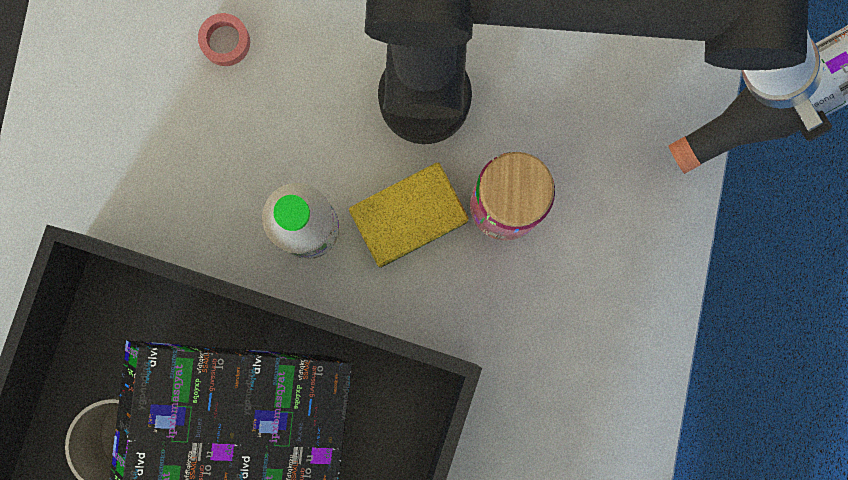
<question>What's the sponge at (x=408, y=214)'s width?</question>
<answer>Just about 6.4 cm.</answer>
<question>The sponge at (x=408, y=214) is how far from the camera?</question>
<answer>The sponge at (x=408, y=214) sits about 113.9 cm away.</answer>
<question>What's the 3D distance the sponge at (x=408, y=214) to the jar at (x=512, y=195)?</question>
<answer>roughly 14.9 cm</answer>
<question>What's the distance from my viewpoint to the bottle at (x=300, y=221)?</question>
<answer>It's 100.9 cm away.</answer>
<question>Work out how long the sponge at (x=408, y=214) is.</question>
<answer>Looks like 9.8 cm.</answer>
